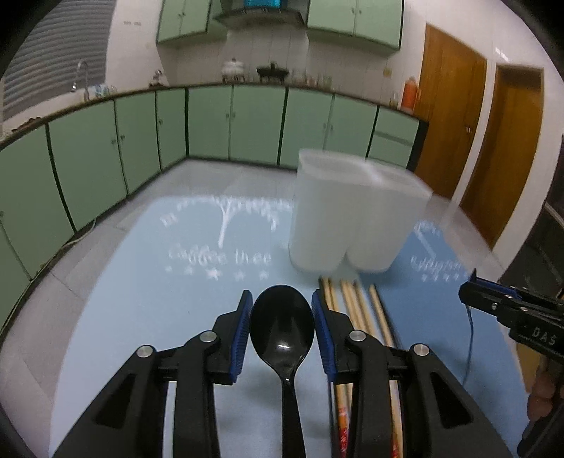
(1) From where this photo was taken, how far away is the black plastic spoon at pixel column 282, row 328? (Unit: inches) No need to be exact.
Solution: It's about 4 inches away.
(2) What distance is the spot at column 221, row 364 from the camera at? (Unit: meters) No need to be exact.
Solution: It's roughly 0.07 meters from the lens.
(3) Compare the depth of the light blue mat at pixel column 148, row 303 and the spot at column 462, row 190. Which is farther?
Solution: Probably the spot at column 462, row 190.
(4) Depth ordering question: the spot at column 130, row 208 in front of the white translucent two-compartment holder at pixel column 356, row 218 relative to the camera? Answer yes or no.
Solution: No
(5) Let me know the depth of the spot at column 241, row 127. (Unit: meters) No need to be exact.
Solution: About 1.68 meters.
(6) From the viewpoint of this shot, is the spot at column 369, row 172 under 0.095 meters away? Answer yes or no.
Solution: No
